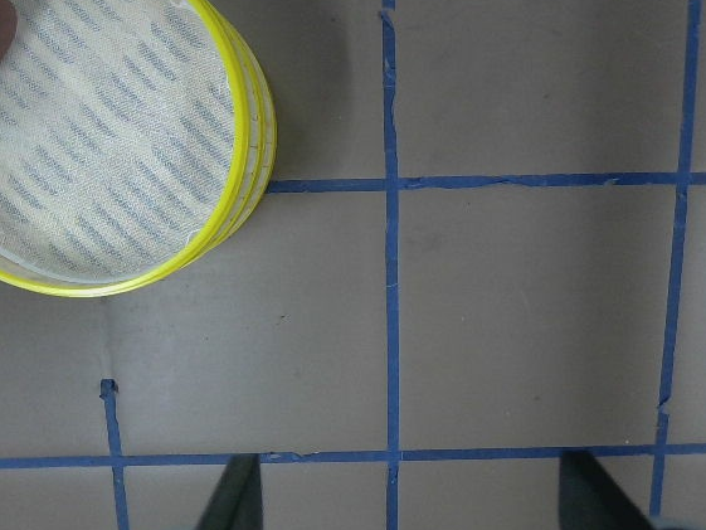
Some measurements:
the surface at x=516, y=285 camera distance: 49 cm
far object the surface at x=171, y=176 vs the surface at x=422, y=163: The surface at x=422, y=163
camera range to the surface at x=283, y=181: 47 cm
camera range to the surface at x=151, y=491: 53 cm
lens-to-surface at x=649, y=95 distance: 46 cm
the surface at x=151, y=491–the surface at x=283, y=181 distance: 30 cm
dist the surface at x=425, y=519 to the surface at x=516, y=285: 23 cm
